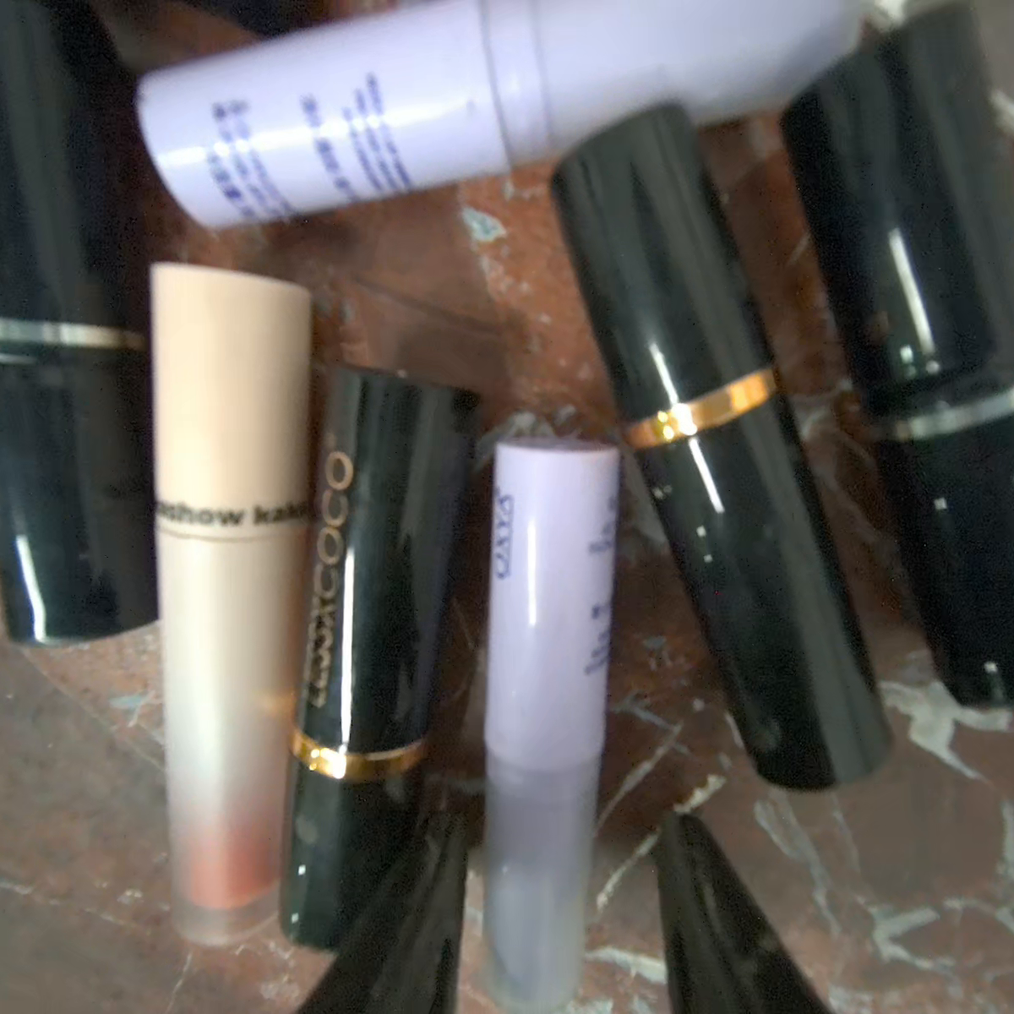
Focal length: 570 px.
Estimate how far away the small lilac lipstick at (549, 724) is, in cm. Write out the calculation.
Real size: about 1.7 cm
Opposite edges: (483, 722), (605, 727)
Size in pixels = sqrt((605 - 483)^2 + (727 - 722)^2) = 122 px
Depth = focal length * real size / size in pixels = 570 * 1.7 / 122 = 7.9 cm
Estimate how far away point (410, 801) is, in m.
0.084
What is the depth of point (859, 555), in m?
0.086
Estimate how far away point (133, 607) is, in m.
0.080
